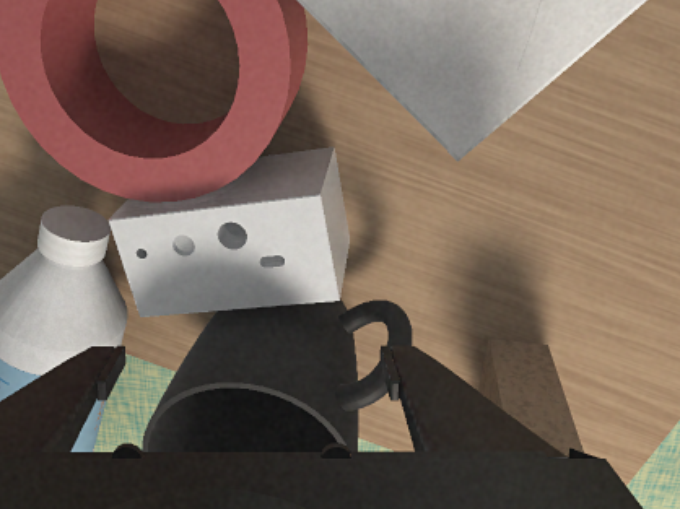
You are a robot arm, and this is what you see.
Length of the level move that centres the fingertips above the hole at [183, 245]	5.2 cm
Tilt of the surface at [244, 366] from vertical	1 degree
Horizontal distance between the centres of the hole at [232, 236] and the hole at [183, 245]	2.1 cm
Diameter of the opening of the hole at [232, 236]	1.2 cm
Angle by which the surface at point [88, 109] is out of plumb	0 degrees
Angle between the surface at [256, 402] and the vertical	7 degrees
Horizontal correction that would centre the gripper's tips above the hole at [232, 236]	3.2 cm
